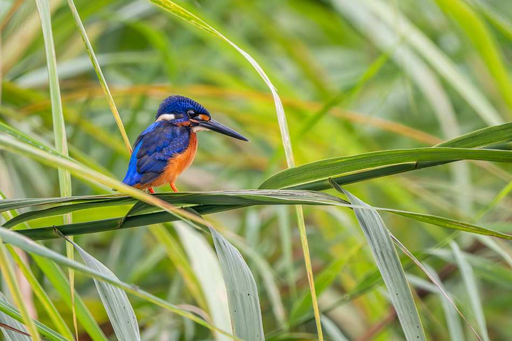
Any idea how far the green grass blade located at (186,200) is from the pale green leaf blade located at (389,269) (mm)? 217
Estimate the distance that separates pixel (139,216) and pixel (169,148). [mm] 175
Determine whether the green grass blade located at (186,200) is located at a distance greater than 700 millimeters from the camera. Return a boolean. False
Pixel (274,195) to pixel (261,197), how far (mm)? 14
